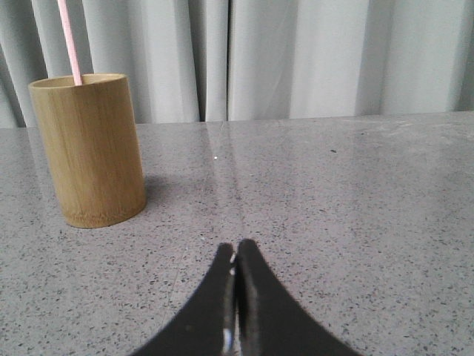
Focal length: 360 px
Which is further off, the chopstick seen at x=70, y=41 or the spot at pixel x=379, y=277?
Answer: the chopstick seen at x=70, y=41
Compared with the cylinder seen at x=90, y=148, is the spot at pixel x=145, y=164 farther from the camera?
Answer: yep
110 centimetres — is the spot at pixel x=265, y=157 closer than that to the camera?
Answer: yep
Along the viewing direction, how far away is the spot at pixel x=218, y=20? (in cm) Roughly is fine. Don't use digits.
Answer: sixty-two centimetres
